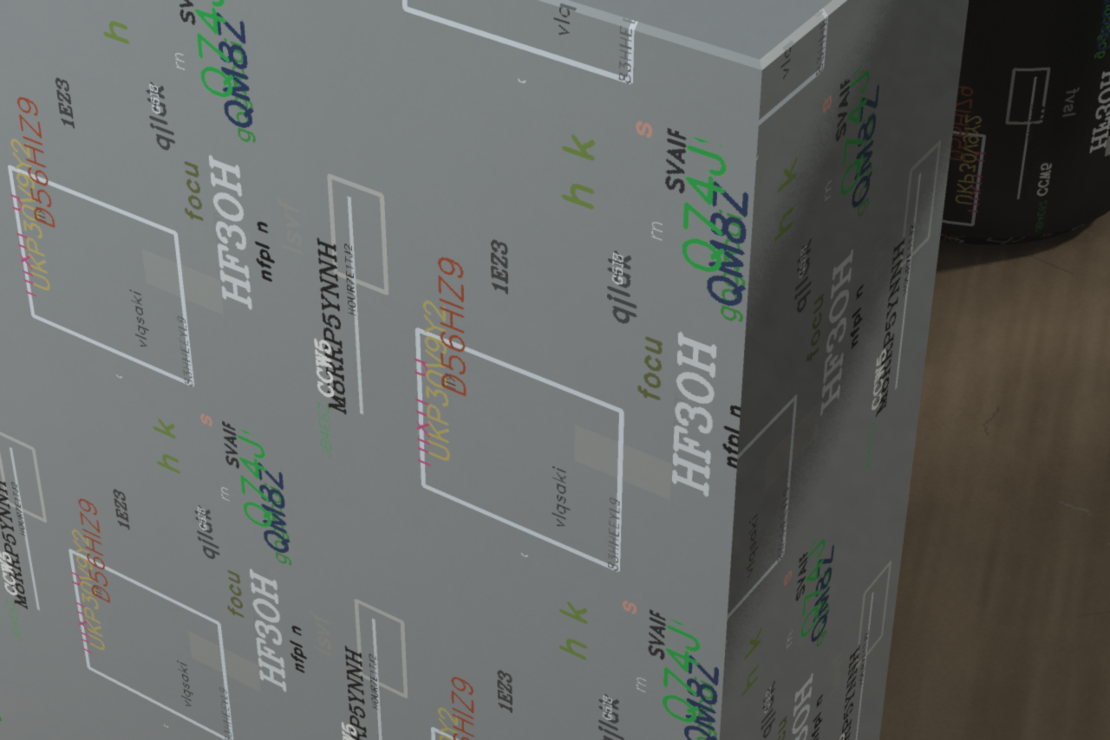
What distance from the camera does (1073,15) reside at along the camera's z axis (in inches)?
22.55

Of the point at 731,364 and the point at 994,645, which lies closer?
the point at 731,364

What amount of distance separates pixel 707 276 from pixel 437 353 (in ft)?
0.170

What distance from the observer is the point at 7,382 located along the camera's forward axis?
39.5 cm

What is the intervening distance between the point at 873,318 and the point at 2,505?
0.170 m

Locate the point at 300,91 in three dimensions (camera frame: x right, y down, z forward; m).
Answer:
(-0.035, -0.038, 0.318)

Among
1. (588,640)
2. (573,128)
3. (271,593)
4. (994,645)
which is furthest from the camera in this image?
(994,645)

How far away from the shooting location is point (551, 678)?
0.352 m

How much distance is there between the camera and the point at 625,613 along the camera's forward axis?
335mm

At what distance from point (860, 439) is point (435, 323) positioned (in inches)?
2.64

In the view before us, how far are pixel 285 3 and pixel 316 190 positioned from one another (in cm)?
2.8

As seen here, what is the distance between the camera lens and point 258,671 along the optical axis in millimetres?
397

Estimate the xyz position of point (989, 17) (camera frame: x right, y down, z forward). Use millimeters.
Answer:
(107, -87, 573)

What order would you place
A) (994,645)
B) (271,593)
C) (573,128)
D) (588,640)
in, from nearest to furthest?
(573,128)
(588,640)
(271,593)
(994,645)

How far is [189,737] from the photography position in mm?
420

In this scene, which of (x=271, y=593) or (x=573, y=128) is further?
(x=271, y=593)

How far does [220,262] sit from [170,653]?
9.3 cm

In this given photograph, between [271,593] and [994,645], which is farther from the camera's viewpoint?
[994,645]

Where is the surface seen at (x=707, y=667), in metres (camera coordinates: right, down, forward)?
(0.022, 0.042, 0.331)

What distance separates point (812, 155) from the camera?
29.3 centimetres

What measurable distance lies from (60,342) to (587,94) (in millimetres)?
129

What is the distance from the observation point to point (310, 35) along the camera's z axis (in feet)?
1.022

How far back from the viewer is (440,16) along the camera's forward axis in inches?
11.67
